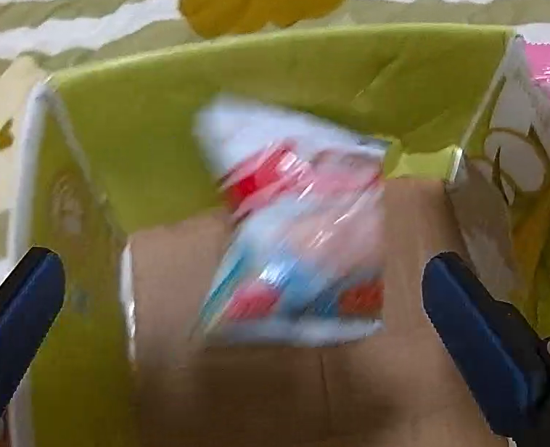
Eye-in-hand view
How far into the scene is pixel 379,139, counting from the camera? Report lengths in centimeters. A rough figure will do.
26 centimeters
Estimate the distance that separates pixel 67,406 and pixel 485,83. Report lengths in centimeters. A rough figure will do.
27 centimeters
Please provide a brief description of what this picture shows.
A blurred, shiny packet in several colours is seen in an open green box with a brown bottom, with a dark gripper finger on either side of the view.
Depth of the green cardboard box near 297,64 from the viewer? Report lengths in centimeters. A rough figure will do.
20 centimeters
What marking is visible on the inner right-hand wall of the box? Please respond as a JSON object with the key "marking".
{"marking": "pale rounded outlines"}
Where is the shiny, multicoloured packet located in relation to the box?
Inside the box
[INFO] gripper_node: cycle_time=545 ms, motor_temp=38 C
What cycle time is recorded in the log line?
545 ms
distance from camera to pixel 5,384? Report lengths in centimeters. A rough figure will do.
8 centimeters
